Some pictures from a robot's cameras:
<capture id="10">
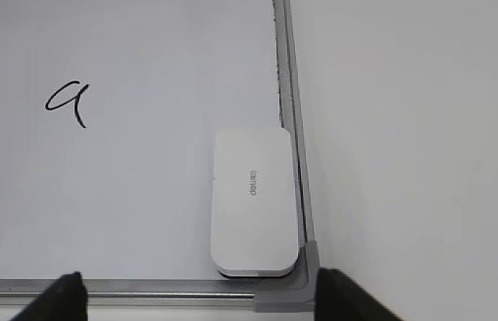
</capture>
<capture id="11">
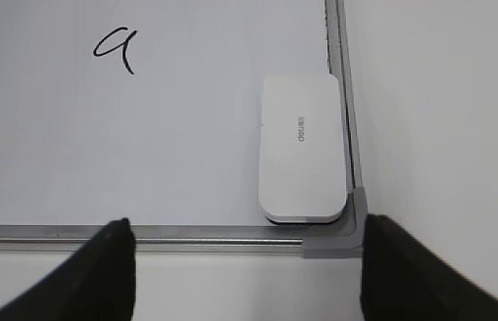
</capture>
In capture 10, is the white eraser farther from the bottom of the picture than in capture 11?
No.
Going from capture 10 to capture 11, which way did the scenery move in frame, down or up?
Up.
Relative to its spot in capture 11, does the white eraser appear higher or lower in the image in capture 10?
Lower.
